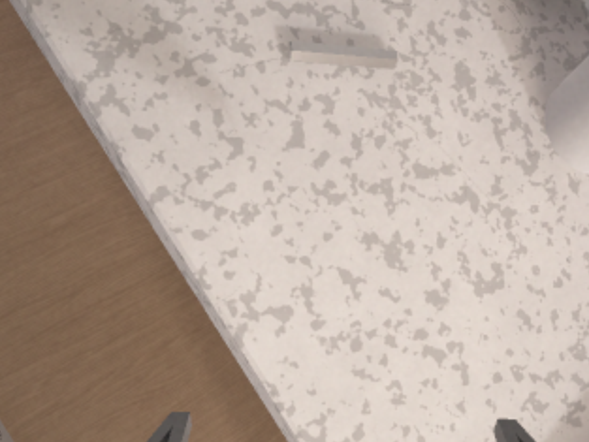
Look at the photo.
What's the z-distance of point (222, 68) from the camera? Give it in centimeters. Answer: 25.3 cm.
depth of point (334, 288)
Give it in centimeters. Answer: 23.3 cm.
Which is nearest the camera out of point (8, 34) and point (416, 155)? Answer: Point (416, 155).
which is deeper point (452, 318) or point (484, 123) Answer: Point (484, 123).
